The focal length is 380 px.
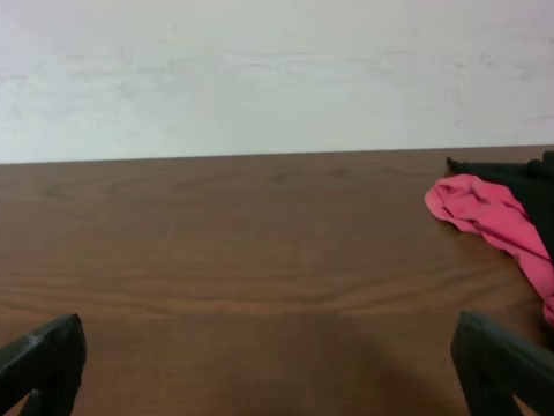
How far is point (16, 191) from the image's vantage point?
527 millimetres

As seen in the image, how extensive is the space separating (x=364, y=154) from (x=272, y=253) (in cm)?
28.8

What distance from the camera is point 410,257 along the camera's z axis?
38.4cm

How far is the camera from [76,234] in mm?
430

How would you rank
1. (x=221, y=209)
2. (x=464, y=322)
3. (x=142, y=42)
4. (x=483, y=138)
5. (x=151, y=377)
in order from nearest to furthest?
(x=464, y=322) < (x=151, y=377) < (x=221, y=209) < (x=142, y=42) < (x=483, y=138)

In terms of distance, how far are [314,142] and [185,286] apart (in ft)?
1.109

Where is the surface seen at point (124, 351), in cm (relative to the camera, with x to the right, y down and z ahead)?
(-12.0, 11.3, 28.9)

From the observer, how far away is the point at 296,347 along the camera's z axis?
0.292 metres

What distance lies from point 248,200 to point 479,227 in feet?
0.879

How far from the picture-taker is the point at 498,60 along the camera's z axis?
21.23 inches

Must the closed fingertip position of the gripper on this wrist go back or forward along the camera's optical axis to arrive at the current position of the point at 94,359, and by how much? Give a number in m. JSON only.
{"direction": "forward", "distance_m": 0.188}

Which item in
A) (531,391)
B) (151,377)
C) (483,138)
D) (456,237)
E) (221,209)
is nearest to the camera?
(531,391)

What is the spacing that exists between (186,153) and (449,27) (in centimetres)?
42.6

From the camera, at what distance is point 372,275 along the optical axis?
14.22 inches

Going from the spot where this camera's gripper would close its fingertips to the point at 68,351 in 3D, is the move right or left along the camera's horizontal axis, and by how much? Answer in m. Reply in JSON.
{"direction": "left", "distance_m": 0.046}

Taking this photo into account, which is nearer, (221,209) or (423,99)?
(221,209)

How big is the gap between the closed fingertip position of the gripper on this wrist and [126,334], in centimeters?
25.2

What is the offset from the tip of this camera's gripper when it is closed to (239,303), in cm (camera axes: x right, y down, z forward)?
(-3.0, 5.0, 23.7)

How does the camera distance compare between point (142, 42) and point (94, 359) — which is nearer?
point (94, 359)

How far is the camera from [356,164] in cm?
57.3

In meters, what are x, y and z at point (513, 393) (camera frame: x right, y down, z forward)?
(0.047, 0.037, 0.075)

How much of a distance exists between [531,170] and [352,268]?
0.292 meters

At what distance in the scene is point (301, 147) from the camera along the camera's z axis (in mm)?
604

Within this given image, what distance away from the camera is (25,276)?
1.205ft

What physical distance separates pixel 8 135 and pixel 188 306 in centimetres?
48.9

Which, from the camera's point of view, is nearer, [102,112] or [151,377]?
[151,377]

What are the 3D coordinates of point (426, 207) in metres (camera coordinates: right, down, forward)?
(0.183, -0.001, 0.464)
